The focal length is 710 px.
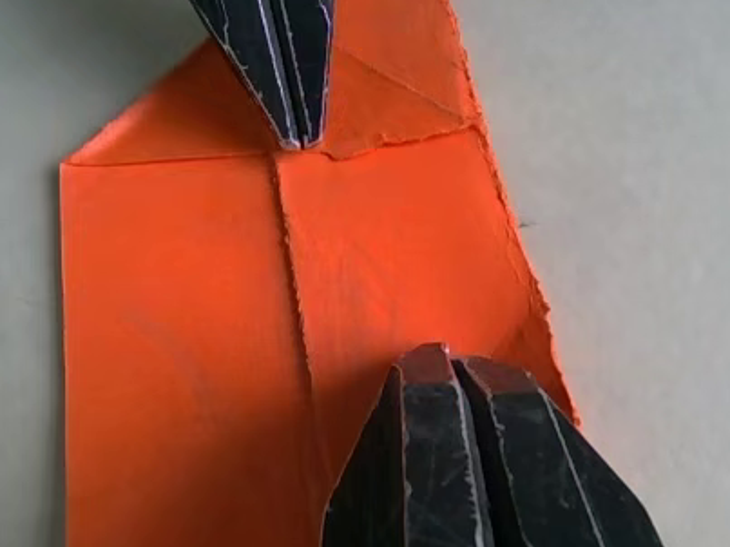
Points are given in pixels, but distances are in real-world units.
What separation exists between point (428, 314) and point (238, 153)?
4.4cm

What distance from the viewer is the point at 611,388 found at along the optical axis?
0.105m

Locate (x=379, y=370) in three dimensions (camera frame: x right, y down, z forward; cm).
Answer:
(0.2, 1.4, 10.6)

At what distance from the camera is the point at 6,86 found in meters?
0.130

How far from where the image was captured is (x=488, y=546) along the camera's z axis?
60mm

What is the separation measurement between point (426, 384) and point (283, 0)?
0.218ft

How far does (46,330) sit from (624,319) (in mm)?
89

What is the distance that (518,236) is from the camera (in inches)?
4.57

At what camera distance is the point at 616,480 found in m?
0.068

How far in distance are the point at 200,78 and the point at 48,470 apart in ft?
0.234

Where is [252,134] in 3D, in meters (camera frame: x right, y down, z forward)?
(-0.019, -0.024, 0.126)

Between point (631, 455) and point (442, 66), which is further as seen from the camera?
point (442, 66)

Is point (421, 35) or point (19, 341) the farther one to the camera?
point (421, 35)

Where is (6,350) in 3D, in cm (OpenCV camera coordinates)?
(-5.4, 1.2, 10.8)

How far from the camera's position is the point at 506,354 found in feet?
0.352

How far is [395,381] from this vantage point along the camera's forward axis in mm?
84

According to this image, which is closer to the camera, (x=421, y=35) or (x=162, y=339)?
(x=162, y=339)

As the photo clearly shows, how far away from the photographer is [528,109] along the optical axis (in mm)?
128

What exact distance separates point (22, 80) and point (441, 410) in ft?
0.334

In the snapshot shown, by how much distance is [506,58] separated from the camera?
0.435 feet
